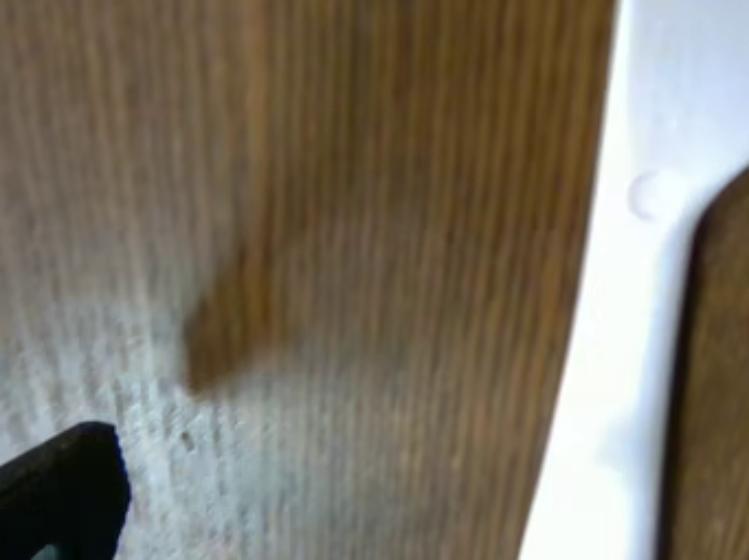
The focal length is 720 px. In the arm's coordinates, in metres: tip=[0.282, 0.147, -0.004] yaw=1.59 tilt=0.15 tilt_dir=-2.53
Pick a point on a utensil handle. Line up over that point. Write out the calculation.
Utensil handle: at (589, 532)
Where the gripper would land: (466, 423)
Offset right in the picture ≈ 0.018 m
Offset up in the picture ≈ -0.015 m
Picture right, in the arm's axes = (cos(yaw), sin(yaw)) = (cos(1.59), sin(1.59)) = (-0.019, 1.000)
Picture up, in the arm's axes = (-sin(yaw), cos(yaw)) = (-1.000, -0.019)
Move = offset right * picture right + offset up * picture up = 0.018 * (-0.019, 1.000) + (-0.015) * (-1.000, -0.019) = (0.015, 0.018) m
Goal = tip + move = (0.282, 0.147) + (0.015, 0.018) = (0.297, 0.165) m
Distance to move = sqrt(0.015^2 + 0.018^2) = 0.023 m
Lined up to begin with (within 0.02 m)? 0.023 >= 0.02, so no
